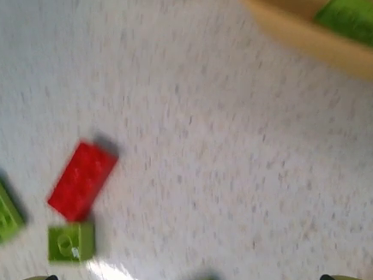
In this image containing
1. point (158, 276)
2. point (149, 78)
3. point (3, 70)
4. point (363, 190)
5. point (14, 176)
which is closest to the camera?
point (363, 190)

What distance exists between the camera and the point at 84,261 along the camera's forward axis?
0.853ft

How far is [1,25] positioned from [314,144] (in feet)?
1.05

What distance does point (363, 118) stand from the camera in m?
0.24

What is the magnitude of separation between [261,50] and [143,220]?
164mm

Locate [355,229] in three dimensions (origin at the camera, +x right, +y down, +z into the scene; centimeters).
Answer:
(11.7, 6.2, 22.8)

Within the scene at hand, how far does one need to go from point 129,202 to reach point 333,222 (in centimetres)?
15.7

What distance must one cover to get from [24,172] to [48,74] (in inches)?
3.73

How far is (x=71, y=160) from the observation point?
0.28 m

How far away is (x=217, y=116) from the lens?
0.27 meters

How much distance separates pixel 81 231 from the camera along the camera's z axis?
0.26 m

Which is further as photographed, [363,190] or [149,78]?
[149,78]

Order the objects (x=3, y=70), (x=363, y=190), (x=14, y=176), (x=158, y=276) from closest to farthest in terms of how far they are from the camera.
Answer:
(x=363, y=190), (x=158, y=276), (x=14, y=176), (x=3, y=70)

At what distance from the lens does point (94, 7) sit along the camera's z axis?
31.6cm

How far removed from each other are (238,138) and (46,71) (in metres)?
0.19

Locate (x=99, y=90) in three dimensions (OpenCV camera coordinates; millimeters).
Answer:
(-77, -44, 301)

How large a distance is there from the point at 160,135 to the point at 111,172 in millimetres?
53

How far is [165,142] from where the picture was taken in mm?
276

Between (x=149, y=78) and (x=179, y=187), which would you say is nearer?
(x=179, y=187)

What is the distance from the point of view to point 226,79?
271 mm

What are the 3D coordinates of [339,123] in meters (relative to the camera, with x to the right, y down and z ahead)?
(0.109, -0.012, 0.242)

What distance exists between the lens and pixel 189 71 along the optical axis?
11.04 inches

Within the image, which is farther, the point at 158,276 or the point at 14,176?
the point at 14,176
